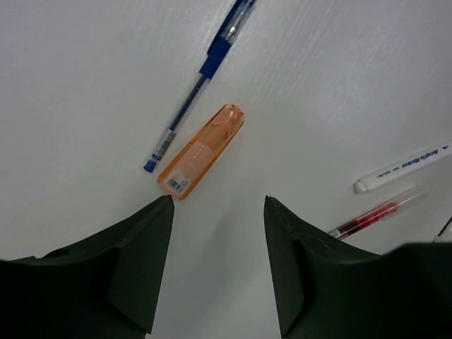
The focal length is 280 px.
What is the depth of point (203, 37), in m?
0.202
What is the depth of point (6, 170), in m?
0.212
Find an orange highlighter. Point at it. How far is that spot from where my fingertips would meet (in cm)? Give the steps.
Where the fingertips would meet: at (216, 204), depth: about 14.9 cm
Orange highlighter: at (187, 169), depth: about 21.1 cm
Forward = object depth - fingertip depth = 21.1 - 14.9 = 6.2 cm
Right of the fingertips: about -2.5 cm
Down from the fingertips: about -1.9 cm
Distance = sqrt(forward^2 + right^2 + down^2) = sqrt(6.2^2 + (-2.5)^2 + (-1.9)^2) = 6.9 cm
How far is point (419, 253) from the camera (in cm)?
3.4
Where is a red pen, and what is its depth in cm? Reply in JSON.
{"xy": [407, 199], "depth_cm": 24.2}
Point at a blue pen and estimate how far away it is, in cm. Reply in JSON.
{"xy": [224, 38], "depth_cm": 19.8}
